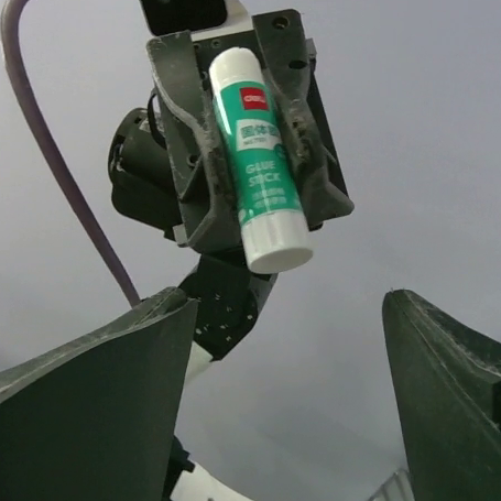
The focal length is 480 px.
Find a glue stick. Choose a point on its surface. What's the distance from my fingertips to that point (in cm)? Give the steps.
Where the fingertips would meet: pixel (287, 297), depth ≈ 14.9 cm
Glue stick: pixel (270, 211), depth ≈ 14.6 cm
Forward = object depth - fingertip depth = 14.6 - 14.9 = -0.3 cm
Right of the fingertips ≈ -0.5 cm
Down from the fingertips ≈ -2.6 cm
Distance = √(forward² + right² + down²) = √((-0.3)² + (-0.5)² + (-2.6)²) = 2.7 cm
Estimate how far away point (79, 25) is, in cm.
66.3
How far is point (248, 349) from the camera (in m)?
0.726
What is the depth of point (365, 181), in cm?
70.1
